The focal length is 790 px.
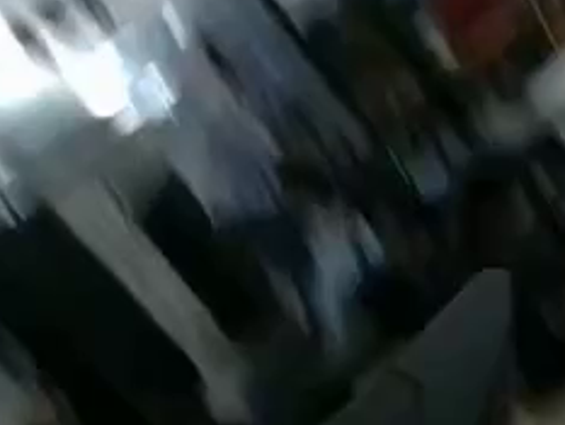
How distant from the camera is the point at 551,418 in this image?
68.0cm

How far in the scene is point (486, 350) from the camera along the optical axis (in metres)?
0.077

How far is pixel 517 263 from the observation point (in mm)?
660

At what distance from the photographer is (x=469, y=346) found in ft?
0.258

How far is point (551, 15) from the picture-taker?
379.8 cm

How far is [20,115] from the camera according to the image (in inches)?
152.35

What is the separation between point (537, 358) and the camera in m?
0.752

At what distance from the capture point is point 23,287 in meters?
0.752
